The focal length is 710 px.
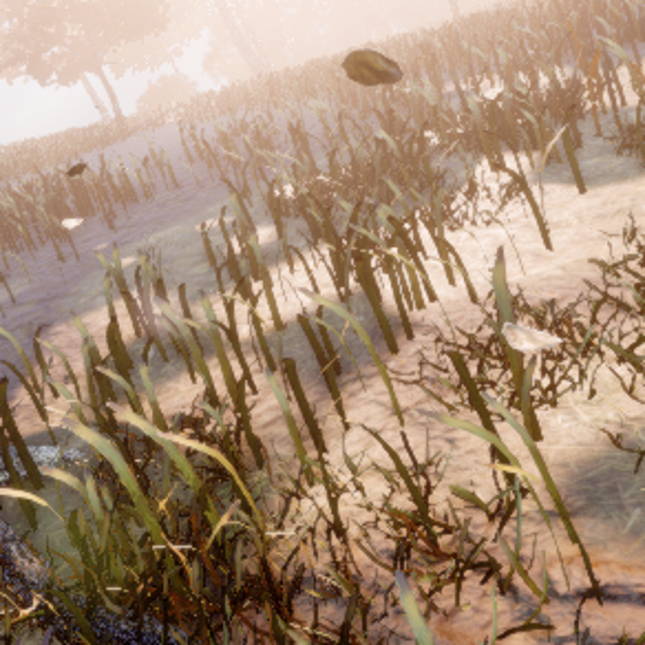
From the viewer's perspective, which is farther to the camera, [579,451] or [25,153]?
[25,153]

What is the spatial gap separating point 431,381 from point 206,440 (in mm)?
1627

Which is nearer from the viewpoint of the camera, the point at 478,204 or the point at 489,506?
the point at 489,506

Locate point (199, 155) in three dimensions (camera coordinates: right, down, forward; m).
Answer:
(-2.92, -3.98, 16.22)

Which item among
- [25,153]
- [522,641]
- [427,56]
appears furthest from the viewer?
[25,153]

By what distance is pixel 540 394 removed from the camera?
4803 mm

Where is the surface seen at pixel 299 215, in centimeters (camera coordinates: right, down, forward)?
(-35, -156, 1005)

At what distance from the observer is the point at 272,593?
361cm

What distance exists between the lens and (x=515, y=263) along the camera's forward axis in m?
6.74

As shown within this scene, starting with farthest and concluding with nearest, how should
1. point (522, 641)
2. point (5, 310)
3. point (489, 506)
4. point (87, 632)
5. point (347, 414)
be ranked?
point (5, 310), point (347, 414), point (489, 506), point (87, 632), point (522, 641)

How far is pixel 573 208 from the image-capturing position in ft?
24.7

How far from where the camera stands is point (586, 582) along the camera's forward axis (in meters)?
3.47

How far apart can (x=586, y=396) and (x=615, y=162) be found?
467 cm

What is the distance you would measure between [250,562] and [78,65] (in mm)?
36674

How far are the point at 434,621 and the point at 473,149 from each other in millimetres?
8301

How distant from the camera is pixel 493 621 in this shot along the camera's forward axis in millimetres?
3143

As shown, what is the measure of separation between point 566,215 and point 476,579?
15.5 ft

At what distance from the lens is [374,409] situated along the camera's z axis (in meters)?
5.17

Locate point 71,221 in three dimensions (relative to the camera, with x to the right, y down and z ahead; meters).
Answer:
(-1.61, -0.64, 4.33)

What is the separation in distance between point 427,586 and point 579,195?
5.32 m

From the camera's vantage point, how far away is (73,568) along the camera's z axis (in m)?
4.09

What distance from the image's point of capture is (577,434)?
436cm

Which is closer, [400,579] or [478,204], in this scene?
[400,579]
